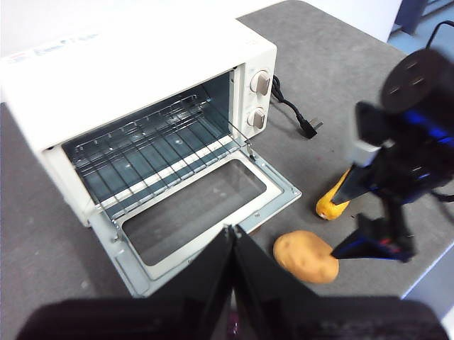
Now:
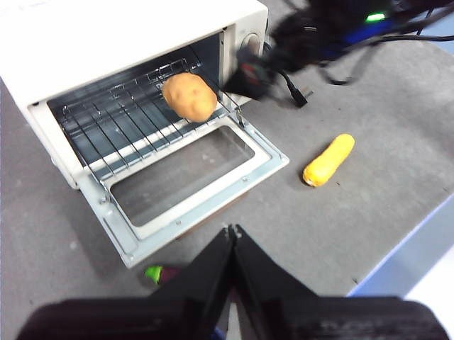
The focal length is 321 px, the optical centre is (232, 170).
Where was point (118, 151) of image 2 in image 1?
[129, 187]
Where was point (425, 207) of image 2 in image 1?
[444, 240]
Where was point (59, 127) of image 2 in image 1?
[71, 166]
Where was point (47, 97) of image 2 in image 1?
[62, 141]
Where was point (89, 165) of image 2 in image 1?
[100, 203]
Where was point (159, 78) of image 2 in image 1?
[170, 113]
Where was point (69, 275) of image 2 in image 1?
hidden
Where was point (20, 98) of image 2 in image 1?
[36, 143]
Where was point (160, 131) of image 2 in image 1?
[171, 166]
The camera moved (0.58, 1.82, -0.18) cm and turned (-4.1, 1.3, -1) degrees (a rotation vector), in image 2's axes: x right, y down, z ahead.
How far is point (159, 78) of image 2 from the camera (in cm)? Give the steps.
Match in image 1: (170, 113)
Lens distortion: small
With the camera's turn undone = (170, 113) rotated by (4.1, -1.3, 1) degrees = (163, 87)
Shift in y = 87 - 78 = 9 px, too small to triangulate
Estimated depth ≈ 61.5 cm
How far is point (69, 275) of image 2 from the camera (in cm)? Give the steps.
Match in image 1: hidden, so can't triangulate
Estimated depth ≈ 44.5 cm
